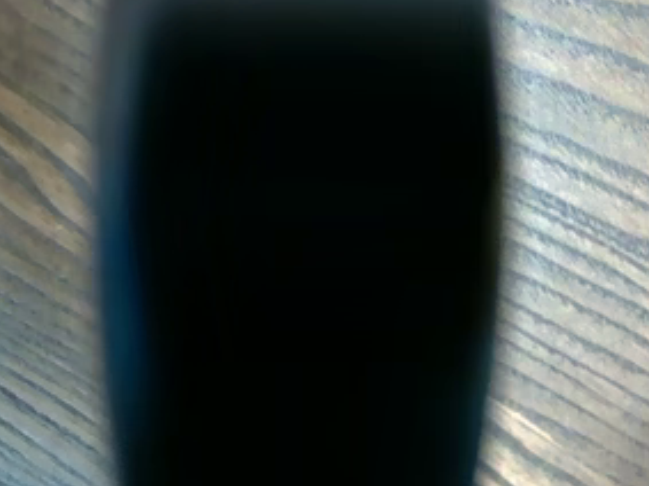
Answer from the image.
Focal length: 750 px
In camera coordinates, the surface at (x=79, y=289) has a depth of 16.4 centimetres.
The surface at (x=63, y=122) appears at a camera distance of 15.9 centimetres.
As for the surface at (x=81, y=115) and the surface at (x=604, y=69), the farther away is the surface at (x=604, y=69).
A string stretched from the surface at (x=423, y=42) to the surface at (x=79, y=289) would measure 10.2 centimetres.
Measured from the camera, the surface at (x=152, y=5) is 16.4 centimetres away.
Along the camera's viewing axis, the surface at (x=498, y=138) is 19.6 centimetres out.
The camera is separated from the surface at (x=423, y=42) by 18.6 centimetres.
